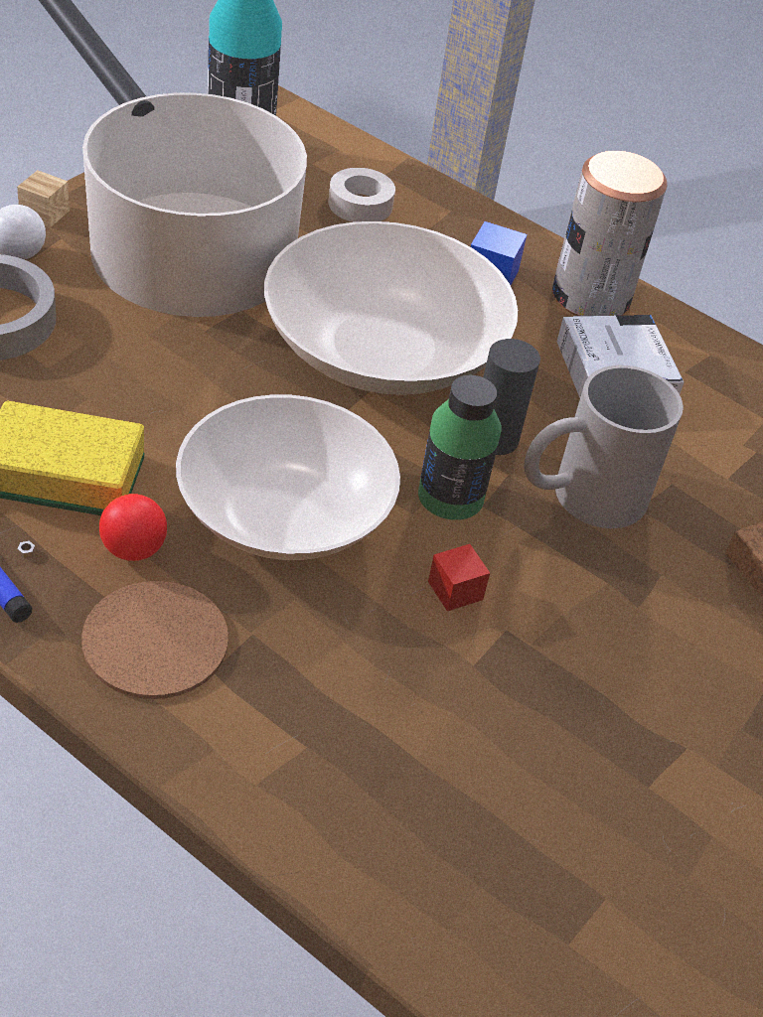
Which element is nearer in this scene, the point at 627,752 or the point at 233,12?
the point at 627,752

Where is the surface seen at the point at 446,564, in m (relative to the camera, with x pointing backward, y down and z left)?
(-0.887, 0.036, -0.042)

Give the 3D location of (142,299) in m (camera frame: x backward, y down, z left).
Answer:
(-1.067, -0.161, 0.184)

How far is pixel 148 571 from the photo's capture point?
89.0 centimetres

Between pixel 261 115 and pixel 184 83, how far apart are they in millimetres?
2074

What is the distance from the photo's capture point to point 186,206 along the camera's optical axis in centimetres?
116.4

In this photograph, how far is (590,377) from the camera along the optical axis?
3.055 feet

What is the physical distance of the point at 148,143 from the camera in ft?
3.709

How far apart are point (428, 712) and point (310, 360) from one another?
28.5 cm

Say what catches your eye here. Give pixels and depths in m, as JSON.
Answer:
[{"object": "mug", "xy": [608, 452], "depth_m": 0.916}, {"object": "ball", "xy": [133, 527], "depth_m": 0.864}]

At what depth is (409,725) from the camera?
0.831 metres

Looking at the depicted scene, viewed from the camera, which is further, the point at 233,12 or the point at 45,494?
the point at 233,12

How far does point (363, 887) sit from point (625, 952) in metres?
0.145

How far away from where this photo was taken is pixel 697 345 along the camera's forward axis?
1.120 m

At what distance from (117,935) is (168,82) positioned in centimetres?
200.8

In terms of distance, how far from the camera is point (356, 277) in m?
1.103

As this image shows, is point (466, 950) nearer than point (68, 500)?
Yes

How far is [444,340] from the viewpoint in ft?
3.539
